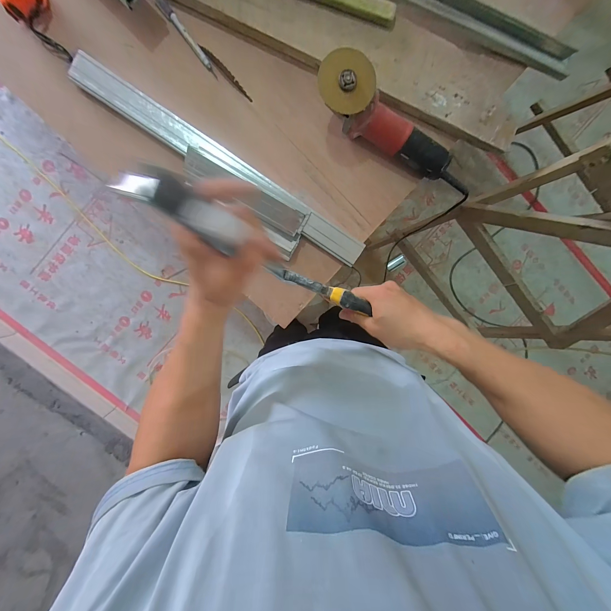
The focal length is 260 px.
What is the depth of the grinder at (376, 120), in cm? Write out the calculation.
Edges: (329, 53), (437, 178)
Real span ≈ 30.2 cm
Span in pixels = sqrt((437 - 329)^2 + (178 - 53)^2) = 165 px
Depth = focal length * real span / span in pixels = 260 * 30.2 / 165 = 47.6 cm
